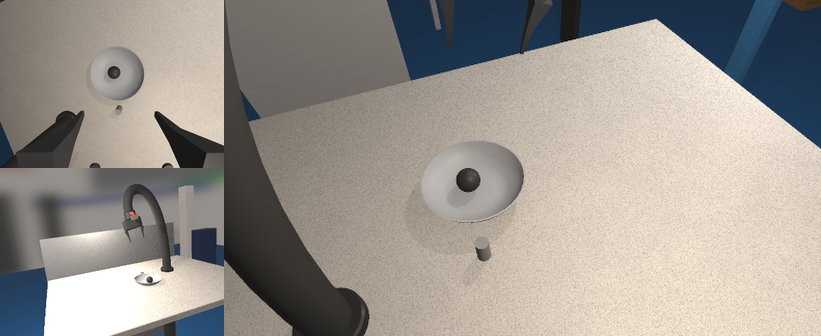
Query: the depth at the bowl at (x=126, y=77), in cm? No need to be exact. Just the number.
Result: 39
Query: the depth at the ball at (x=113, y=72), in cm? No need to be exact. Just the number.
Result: 36
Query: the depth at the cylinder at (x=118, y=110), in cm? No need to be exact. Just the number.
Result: 39
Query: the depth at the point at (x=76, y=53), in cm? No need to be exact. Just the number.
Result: 42
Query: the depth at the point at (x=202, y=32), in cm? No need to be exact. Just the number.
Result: 33
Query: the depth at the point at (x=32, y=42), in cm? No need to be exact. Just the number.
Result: 44
